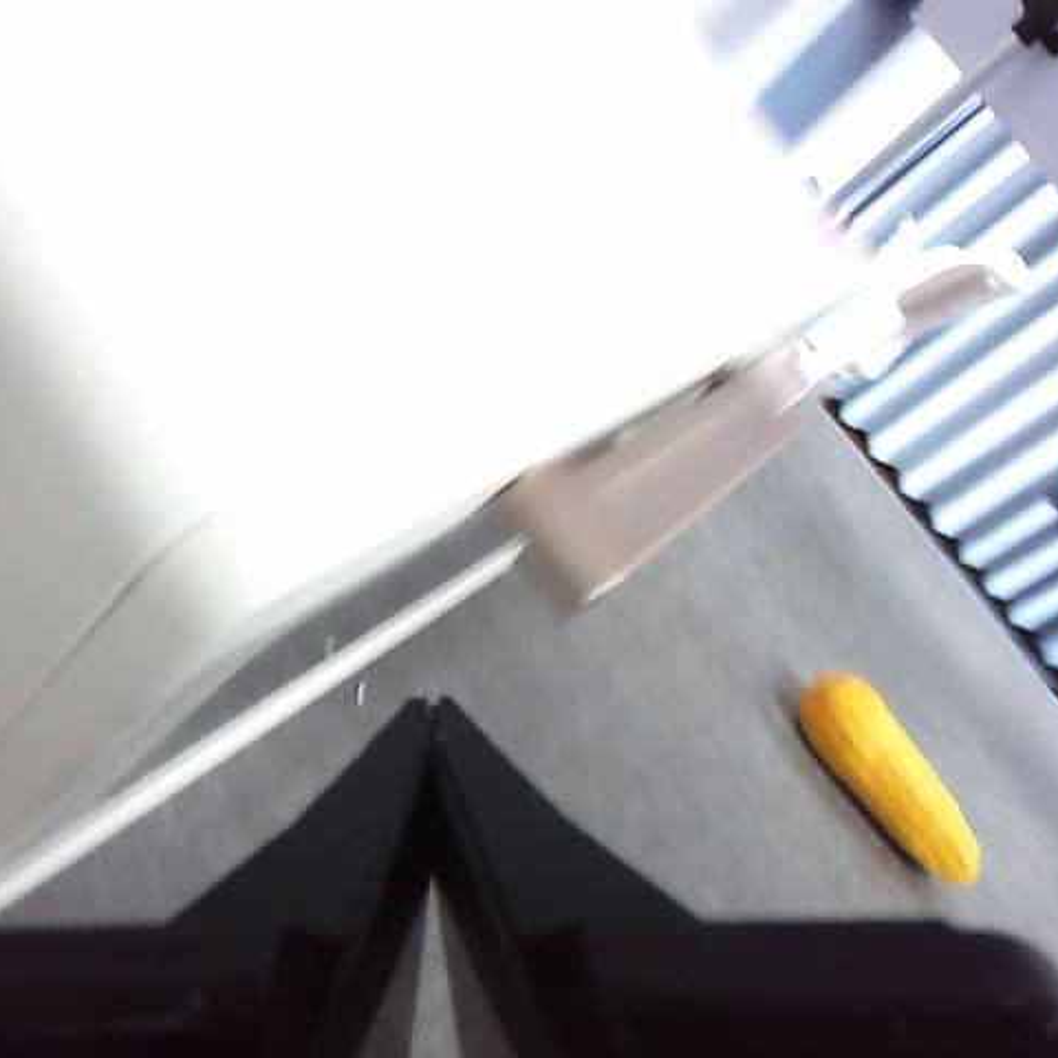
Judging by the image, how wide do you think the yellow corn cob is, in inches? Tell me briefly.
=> Close to 1.9in.
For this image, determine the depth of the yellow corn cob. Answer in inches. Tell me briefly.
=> Approximately 21.7in.
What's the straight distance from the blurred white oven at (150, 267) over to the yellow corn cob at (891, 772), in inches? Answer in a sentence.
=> It comes to 21.2in.
